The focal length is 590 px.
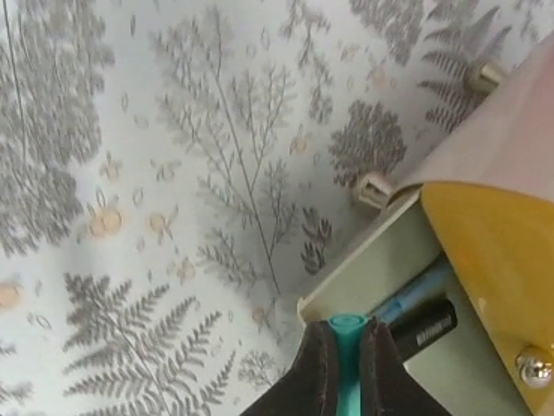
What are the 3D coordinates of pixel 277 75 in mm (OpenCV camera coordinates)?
(1, -75, 348)

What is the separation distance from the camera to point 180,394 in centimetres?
35.1

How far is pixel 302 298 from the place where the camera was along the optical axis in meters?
0.275

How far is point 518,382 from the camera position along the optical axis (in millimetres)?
349

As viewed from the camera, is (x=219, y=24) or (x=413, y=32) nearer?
(x=219, y=24)

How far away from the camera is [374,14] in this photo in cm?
37.3

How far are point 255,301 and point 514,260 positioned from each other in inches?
6.46

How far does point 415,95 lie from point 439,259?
0.114m

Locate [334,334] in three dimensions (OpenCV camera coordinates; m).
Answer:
(0.013, 0.028, 0.127)

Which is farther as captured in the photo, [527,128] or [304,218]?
[304,218]

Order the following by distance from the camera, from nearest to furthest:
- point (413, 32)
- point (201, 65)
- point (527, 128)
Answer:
point (527, 128)
point (201, 65)
point (413, 32)

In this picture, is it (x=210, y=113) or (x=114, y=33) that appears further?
(x=210, y=113)

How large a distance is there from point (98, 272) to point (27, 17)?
0.123 m

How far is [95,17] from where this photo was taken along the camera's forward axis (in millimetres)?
297

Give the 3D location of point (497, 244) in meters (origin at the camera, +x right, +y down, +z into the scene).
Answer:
(0.103, 0.017, 0.264)

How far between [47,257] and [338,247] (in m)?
0.175

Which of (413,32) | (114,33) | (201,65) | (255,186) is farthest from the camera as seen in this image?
(413,32)

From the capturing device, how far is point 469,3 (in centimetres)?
41.0

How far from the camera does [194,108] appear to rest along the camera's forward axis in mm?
328

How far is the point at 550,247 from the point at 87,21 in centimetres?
23.4

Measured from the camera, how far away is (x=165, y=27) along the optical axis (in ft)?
1.028

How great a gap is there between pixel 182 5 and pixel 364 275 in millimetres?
195

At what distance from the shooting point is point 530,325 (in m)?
0.288
